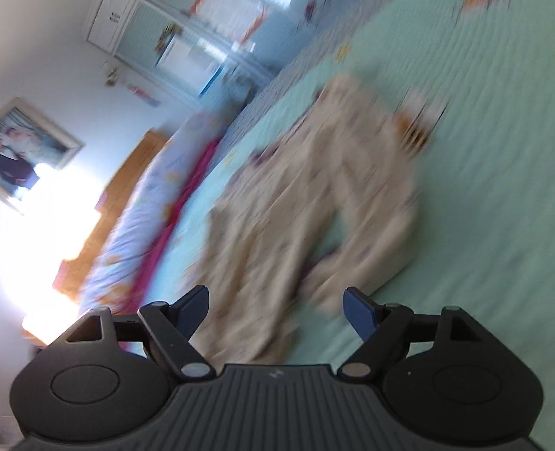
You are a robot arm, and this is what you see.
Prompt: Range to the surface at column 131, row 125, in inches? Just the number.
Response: 77.3

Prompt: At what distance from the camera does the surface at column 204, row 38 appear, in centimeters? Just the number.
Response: 196.6

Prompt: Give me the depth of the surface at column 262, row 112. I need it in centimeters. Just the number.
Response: 106.7

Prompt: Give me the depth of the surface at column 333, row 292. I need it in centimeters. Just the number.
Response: 22.1

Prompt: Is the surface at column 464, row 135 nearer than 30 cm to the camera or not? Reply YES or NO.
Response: YES

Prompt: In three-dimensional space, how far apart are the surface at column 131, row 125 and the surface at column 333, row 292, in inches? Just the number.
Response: 92.5

